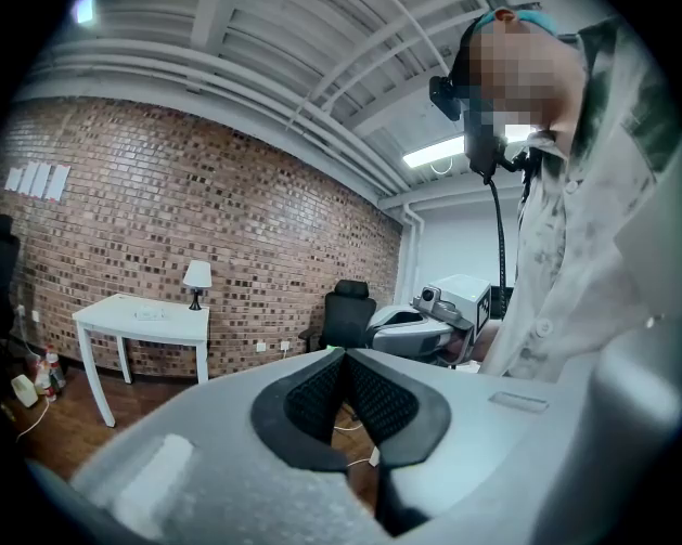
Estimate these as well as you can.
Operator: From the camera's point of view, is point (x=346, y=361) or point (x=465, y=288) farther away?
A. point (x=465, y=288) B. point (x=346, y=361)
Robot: A
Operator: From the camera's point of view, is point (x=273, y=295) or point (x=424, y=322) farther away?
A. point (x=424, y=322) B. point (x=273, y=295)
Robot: B
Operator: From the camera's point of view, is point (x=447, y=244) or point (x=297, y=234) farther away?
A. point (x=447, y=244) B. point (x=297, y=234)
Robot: A
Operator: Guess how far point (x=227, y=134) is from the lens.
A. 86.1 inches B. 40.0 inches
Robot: B
